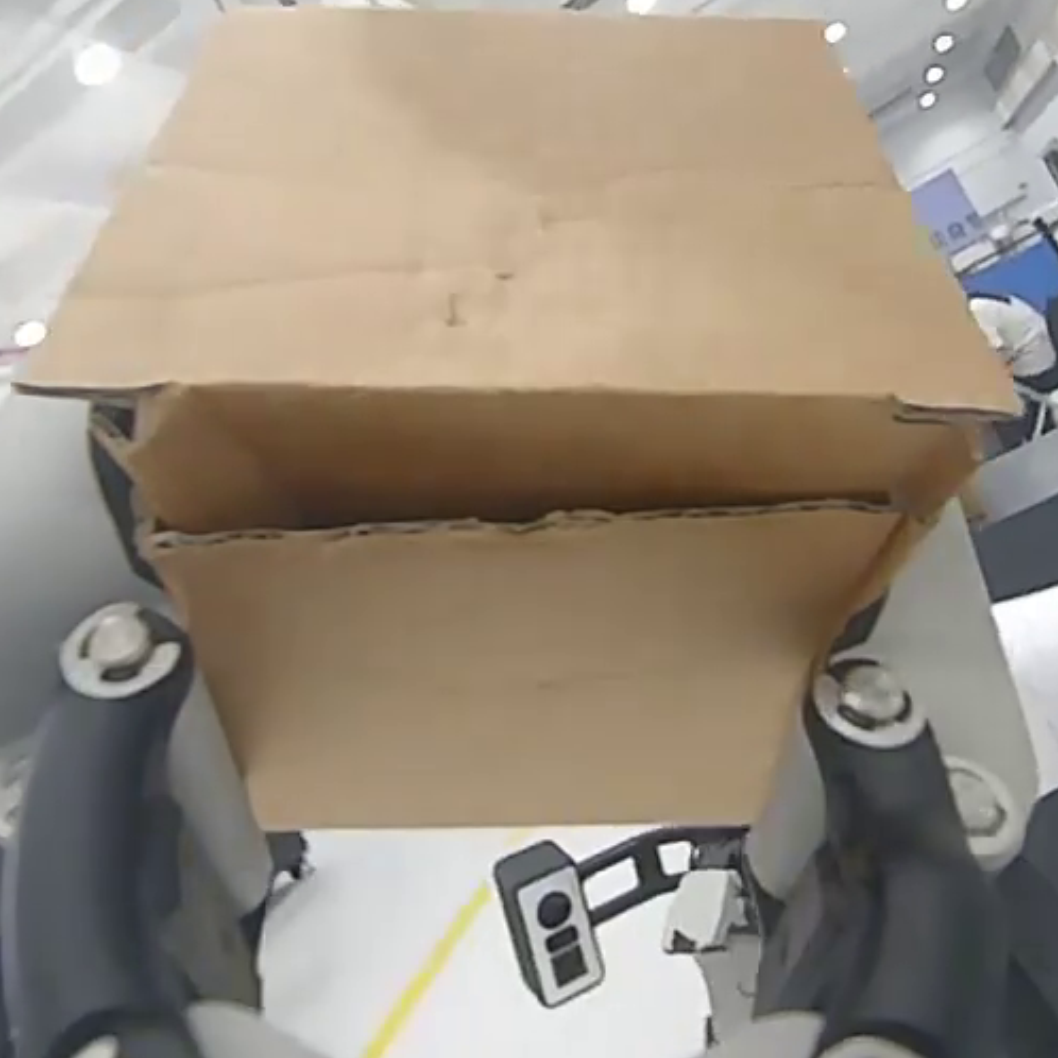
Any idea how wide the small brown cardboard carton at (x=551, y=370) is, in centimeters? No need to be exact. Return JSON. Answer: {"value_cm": 7}
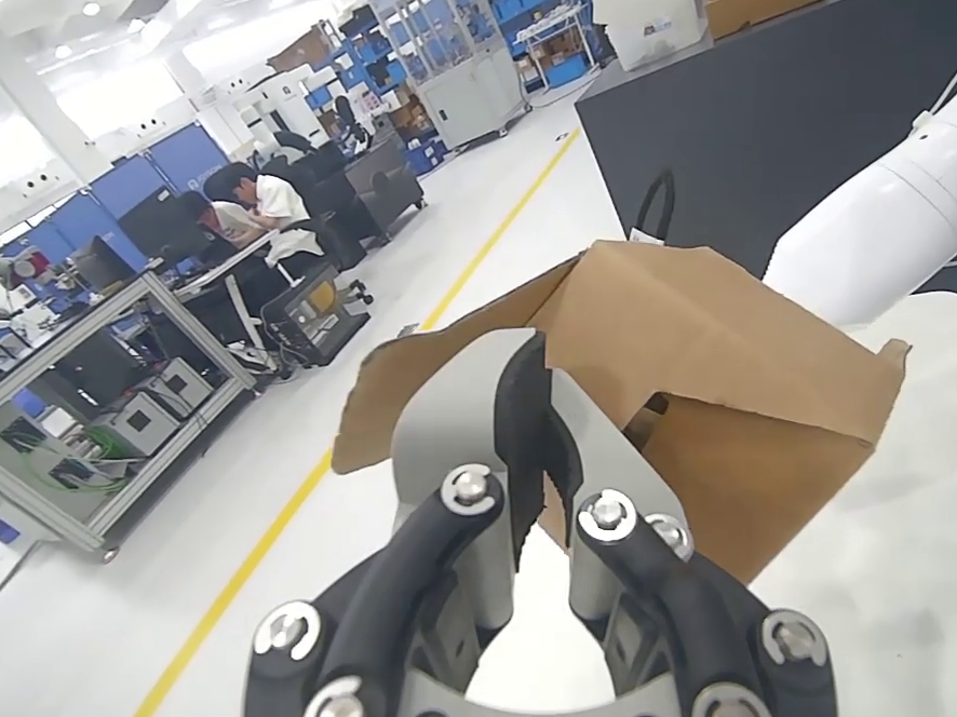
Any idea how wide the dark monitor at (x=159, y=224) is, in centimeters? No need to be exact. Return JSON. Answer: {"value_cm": 37}
